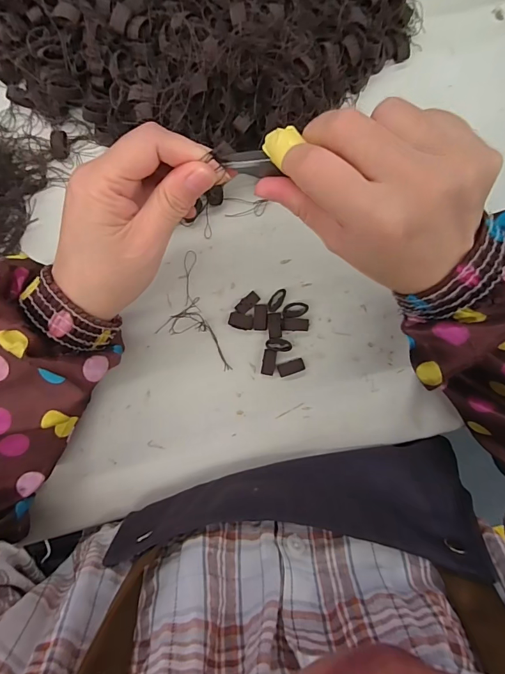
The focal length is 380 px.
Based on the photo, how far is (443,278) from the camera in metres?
0.198

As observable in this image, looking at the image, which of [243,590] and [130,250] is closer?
[130,250]

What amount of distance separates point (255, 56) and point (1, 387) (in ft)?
0.848

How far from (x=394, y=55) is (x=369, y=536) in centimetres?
34.6

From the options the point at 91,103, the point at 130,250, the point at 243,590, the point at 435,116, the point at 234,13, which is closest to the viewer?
the point at 435,116

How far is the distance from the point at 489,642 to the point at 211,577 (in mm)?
148

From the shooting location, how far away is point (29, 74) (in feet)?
0.891

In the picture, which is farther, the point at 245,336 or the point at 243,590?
the point at 245,336

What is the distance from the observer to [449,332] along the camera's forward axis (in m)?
0.206

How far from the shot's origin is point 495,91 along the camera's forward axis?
0.966ft

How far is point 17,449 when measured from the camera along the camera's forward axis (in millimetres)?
251

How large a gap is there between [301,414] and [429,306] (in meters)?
0.134

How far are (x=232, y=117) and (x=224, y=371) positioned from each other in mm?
185

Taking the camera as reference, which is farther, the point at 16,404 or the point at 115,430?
the point at 115,430

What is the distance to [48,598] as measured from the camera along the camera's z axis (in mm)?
233

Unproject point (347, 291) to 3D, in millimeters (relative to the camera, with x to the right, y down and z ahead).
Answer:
(77, -37, 304)

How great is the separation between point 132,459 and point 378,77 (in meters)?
0.365

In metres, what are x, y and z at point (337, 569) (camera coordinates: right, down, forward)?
(0.053, 0.145, 0.234)

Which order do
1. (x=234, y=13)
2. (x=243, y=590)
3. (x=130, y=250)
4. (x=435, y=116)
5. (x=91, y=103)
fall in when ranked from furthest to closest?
(x=91, y=103), (x=234, y=13), (x=243, y=590), (x=130, y=250), (x=435, y=116)

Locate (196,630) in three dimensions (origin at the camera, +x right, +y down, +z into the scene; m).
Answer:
(-0.028, 0.148, 0.190)

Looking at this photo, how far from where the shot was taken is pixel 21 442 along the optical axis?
0.826 ft

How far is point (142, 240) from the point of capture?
0.201 meters

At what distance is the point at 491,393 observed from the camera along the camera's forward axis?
0.263 m
